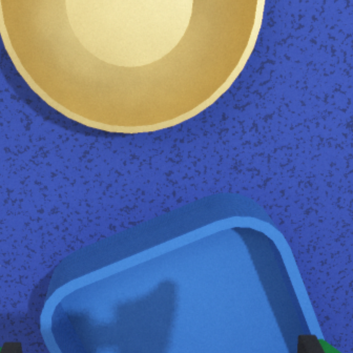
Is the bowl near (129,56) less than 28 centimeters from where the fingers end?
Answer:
Yes.
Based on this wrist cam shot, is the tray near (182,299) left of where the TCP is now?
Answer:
No.
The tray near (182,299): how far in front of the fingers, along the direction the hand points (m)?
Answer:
0.118 meters more.
